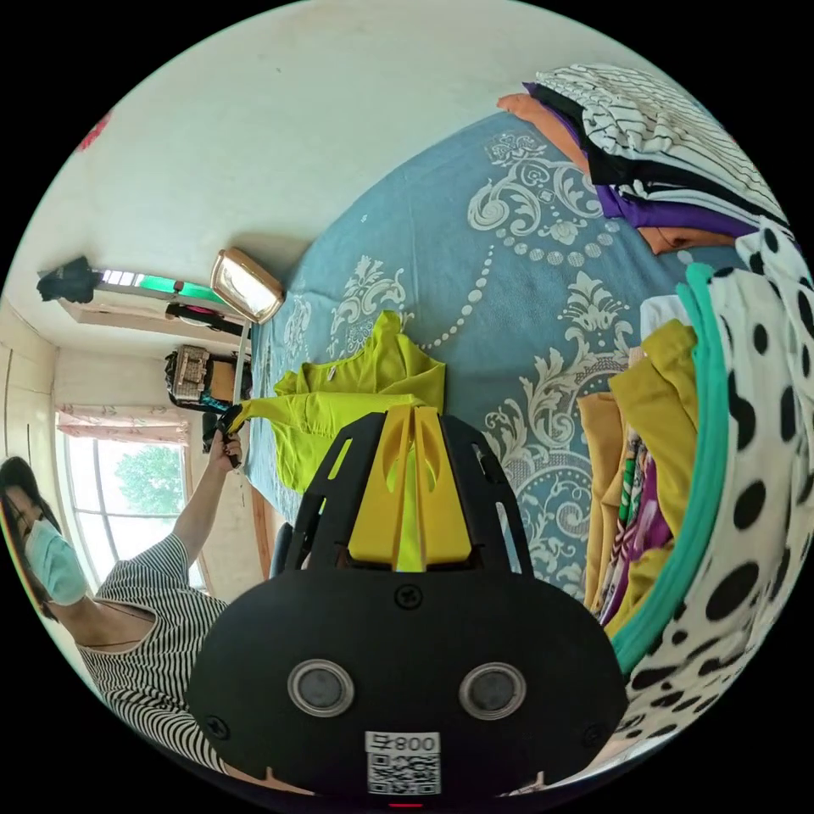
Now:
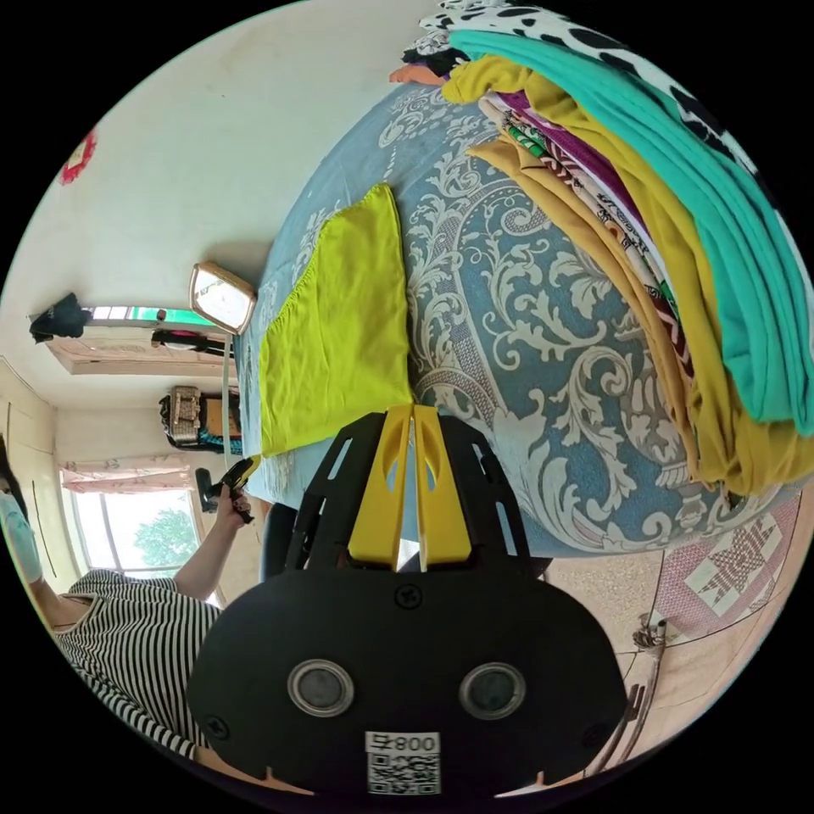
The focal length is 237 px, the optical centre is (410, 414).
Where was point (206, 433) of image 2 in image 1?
[209, 396]
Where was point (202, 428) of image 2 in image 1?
[205, 391]
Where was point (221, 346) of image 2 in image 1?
[239, 328]
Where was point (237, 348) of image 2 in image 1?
[256, 336]
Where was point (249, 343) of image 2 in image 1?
[270, 344]
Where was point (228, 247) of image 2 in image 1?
[259, 237]
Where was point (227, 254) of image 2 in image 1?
[257, 244]
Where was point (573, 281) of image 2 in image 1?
[570, 580]
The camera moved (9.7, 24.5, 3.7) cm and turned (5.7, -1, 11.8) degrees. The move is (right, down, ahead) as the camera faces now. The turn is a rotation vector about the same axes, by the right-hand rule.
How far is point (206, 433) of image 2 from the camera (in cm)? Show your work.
In image 1: (209, 396)
Lens distortion: too large to triangulate
Depth ≈ 200.5 cm
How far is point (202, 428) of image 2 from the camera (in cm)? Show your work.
In image 1: (205, 391)
Lens distortion: too large to triangulate
Depth ≈ 194.5 cm
